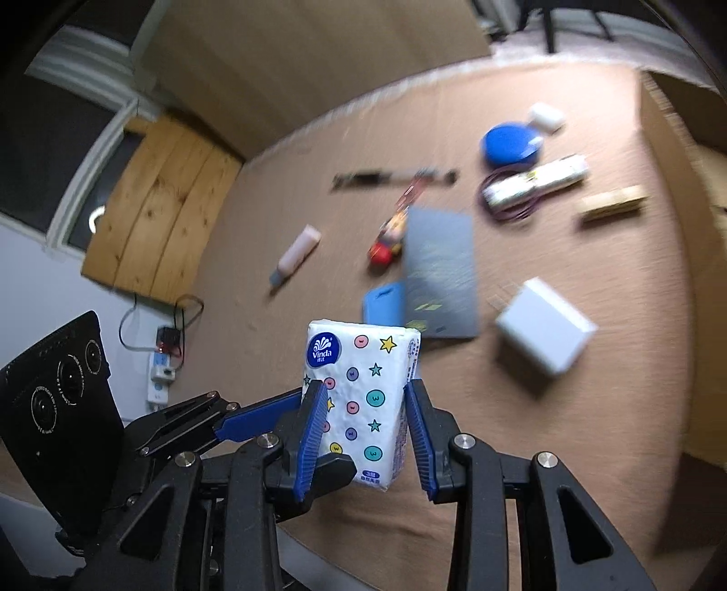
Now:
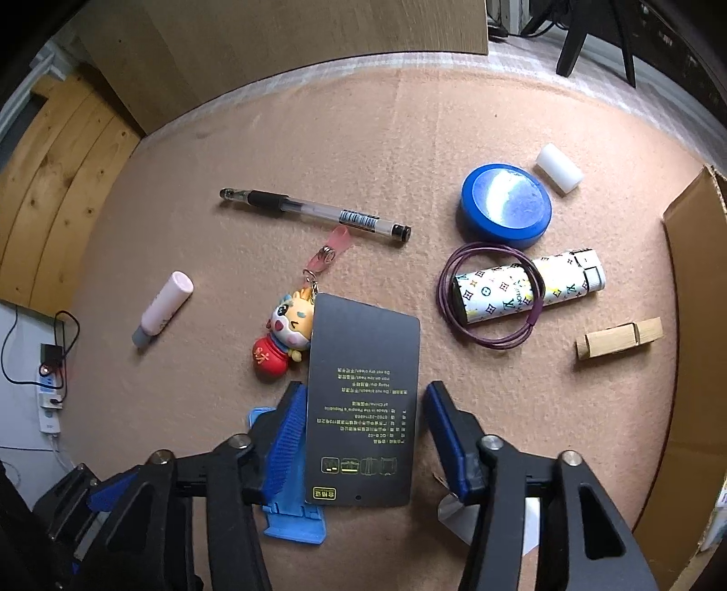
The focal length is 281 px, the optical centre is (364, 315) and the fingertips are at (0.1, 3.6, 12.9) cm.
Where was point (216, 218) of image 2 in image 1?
[331, 196]
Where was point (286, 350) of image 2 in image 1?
[390, 246]
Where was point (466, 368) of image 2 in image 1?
[503, 237]
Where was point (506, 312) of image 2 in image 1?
[523, 200]
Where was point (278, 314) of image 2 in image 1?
[383, 225]
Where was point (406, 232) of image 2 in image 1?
[455, 173]
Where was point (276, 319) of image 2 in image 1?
[382, 228]
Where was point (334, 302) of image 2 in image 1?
[418, 213]
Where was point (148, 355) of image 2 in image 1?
[280, 293]
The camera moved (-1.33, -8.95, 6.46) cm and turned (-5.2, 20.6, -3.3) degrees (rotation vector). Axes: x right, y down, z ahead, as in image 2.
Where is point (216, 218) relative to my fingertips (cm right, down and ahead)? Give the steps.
Match in image 1: (331, 196)
Lens distortion: large, but it has little effect on this depth
Corrected for the turn = (331, 196) rotated by (5.2, -20.6, 3.3) degrees = (224, 143)
Parallax in y = 143 - 218 = -75 px
Pixels from centre = 143 - 315 = -172 px
Depth = (focal length * move down - pixels from centre * move ahead) / parallax = (281 * (-8.95) - (-172) * 6.46) / (-75) = (-2514.95 - (-1111.12)) / (-75) = -1403.83 / (-75) = 18.7 cm
Right of the camera: about -11.4 cm
Down from the camera: about -7.5 cm
Offset = (right, down, depth) - fingertips = (-11.4, -7.5, 18.7) - (0.1, 3.6, 12.9) = (-11.5, -11.1, 5.8) cm
Between the fingers? no
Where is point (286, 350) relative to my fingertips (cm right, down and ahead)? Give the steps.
Match in image 1: (390, 246)
Lens distortion: small
Corrected for the turn = (390, 246) rotated by (5.2, -20.6, 3.3) degrees = (291, 214)
Parallax in y = 214 - 350 = -136 px
Pixels from centre = 214 - 315 = -101 px
Depth = (focal length * move down - pixels from centre * move ahead) / parallax = (281 * (-8.95) - (-101) * 6.46) / (-136) = (-2514.95 - (-652.46)) / (-136) = -1862.49 / (-136) = 13.7 cm
Right of the camera: about -4.0 cm
Down from the camera: about 1.8 cm
Offset = (right, down, depth) - fingertips = (-4.0, 1.8, 13.7) - (0.1, 3.6, 12.9) = (-4.1, -1.8, 0.8) cm
Between the fingers? maybe
